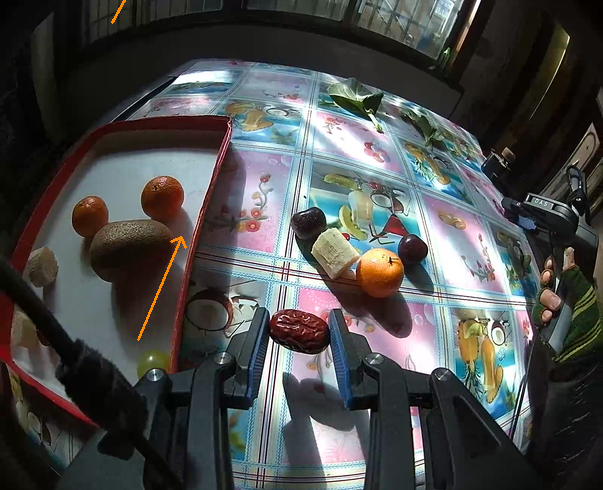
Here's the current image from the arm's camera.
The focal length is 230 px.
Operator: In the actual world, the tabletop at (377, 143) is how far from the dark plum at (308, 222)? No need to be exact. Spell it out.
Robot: twenty-two centimetres
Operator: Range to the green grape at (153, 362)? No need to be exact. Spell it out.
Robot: ten centimetres
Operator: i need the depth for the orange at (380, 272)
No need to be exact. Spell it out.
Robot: fifteen centimetres
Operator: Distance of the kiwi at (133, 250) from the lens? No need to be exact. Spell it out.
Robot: eleven centimetres
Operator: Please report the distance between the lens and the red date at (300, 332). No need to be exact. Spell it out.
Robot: ten centimetres
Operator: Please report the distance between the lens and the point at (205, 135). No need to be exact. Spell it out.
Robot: twenty-two centimetres
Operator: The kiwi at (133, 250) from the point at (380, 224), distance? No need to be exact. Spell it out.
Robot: twenty centimetres
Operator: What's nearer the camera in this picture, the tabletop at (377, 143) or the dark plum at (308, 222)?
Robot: the dark plum
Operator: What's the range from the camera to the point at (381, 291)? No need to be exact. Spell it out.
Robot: fifteen centimetres
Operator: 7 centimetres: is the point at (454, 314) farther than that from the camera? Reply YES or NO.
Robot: YES
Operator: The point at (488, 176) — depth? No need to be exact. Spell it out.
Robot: thirty-seven centimetres
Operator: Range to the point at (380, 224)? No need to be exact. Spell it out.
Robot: twenty-one centimetres
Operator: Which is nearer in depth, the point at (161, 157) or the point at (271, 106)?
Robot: the point at (161, 157)
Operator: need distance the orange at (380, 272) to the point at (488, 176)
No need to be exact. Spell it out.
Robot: forty-seven centimetres
